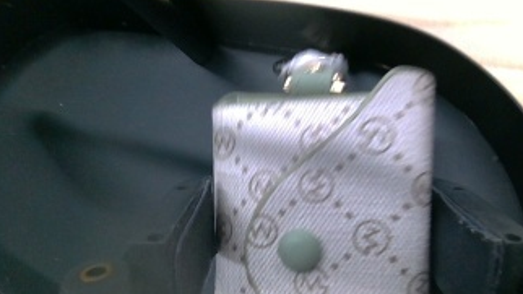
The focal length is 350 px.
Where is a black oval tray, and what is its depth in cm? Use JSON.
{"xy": [38, 172], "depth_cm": 18.2}
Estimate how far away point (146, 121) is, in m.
0.17
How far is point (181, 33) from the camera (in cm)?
14.1
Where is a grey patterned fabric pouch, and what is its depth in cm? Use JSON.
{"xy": [322, 229], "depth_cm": 7.7}
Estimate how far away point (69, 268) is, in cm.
16.2
